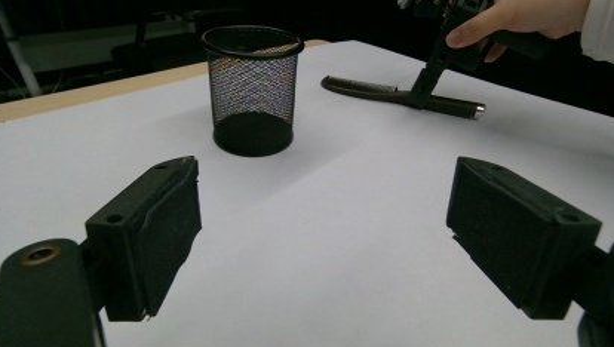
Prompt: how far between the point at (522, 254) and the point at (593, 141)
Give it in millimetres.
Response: 451 millimetres

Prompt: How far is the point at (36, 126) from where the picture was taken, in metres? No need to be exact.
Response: 0.32 metres

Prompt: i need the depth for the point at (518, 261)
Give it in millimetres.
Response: 80 millimetres

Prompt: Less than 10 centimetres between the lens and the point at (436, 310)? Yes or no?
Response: No

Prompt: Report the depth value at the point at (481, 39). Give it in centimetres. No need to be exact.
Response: 36 centimetres

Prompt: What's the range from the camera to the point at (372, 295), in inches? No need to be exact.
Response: 8 inches

